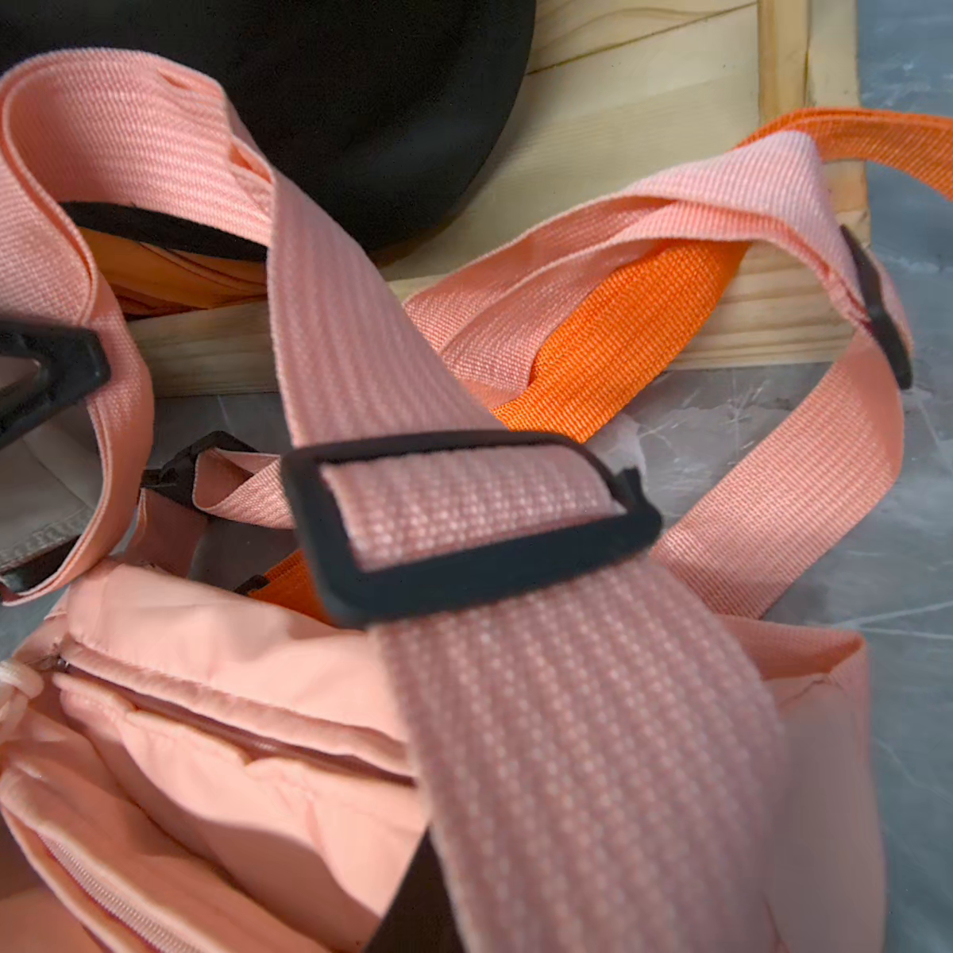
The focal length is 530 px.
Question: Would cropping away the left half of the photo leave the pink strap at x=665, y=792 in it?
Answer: Yes

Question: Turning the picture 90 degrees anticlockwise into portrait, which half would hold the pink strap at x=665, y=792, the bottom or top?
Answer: Top

